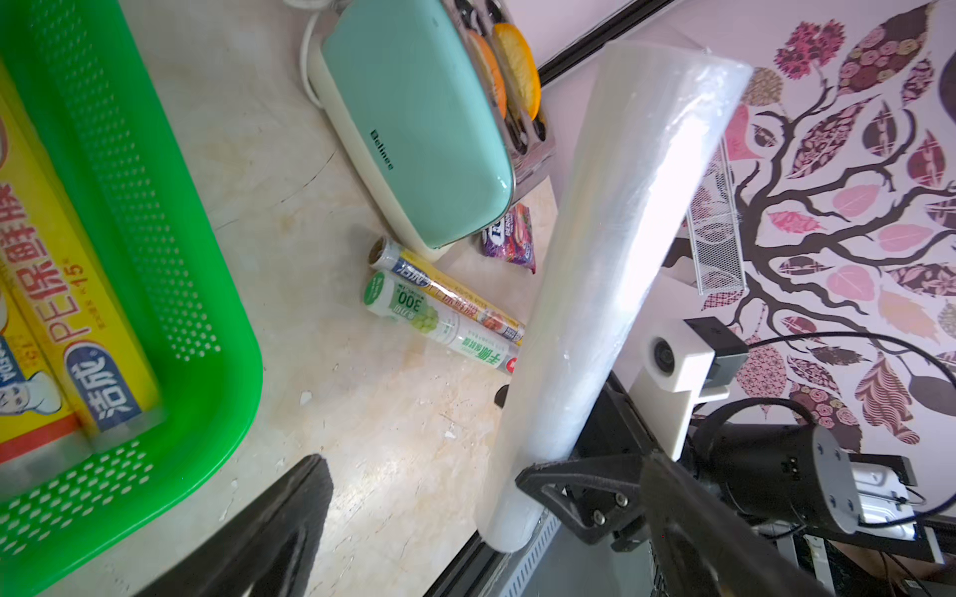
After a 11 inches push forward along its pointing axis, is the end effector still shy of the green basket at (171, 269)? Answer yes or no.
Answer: No.
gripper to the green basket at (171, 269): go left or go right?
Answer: left
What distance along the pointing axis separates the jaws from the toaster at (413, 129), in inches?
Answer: 12.8
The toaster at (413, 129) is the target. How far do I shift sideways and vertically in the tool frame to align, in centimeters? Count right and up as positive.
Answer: -7.2, 6.7
